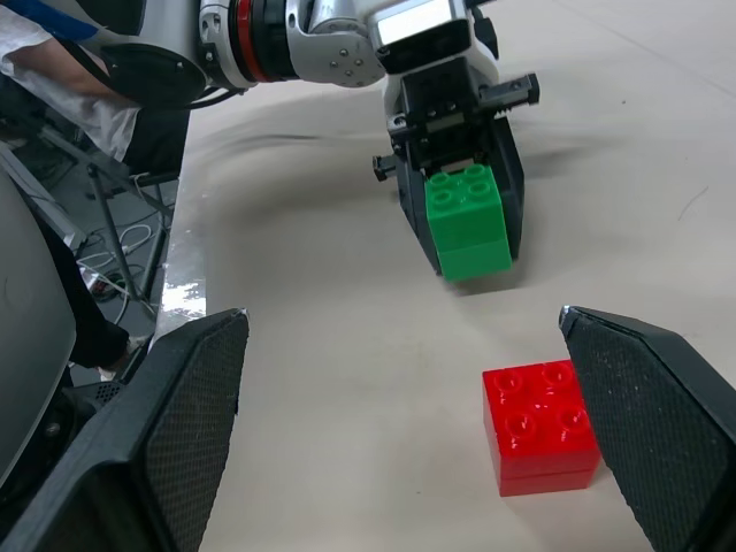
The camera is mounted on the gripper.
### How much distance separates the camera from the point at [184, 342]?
0.075 m.

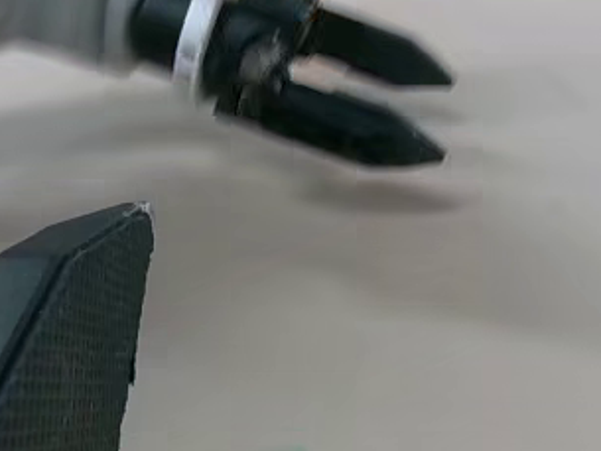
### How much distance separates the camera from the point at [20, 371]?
0.067 m.

